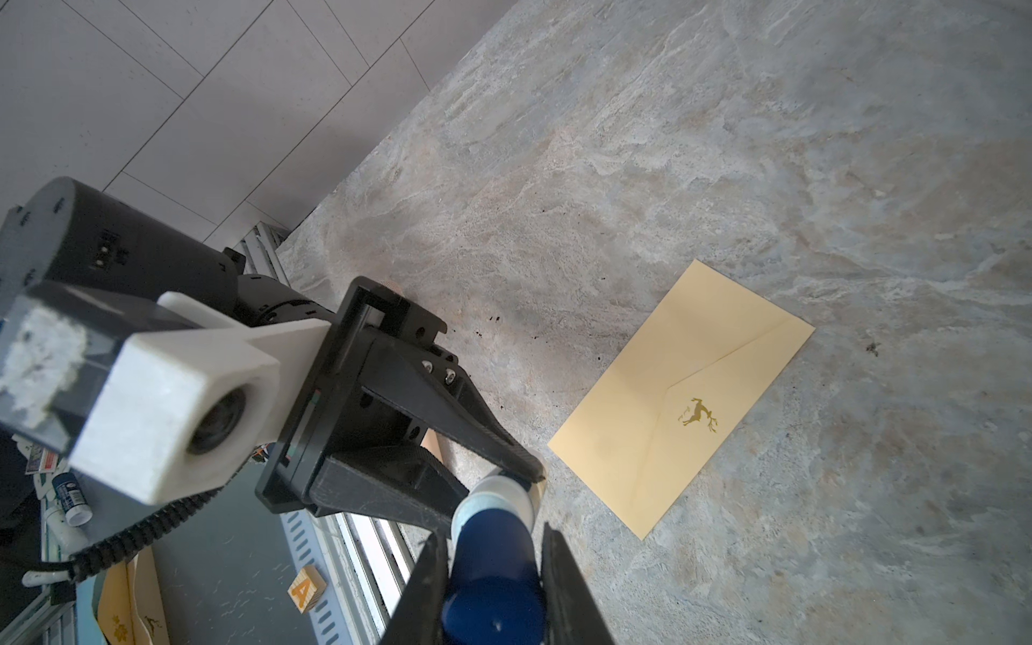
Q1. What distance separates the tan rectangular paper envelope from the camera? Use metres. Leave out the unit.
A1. 0.323

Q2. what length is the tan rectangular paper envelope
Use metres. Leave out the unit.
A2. 0.220

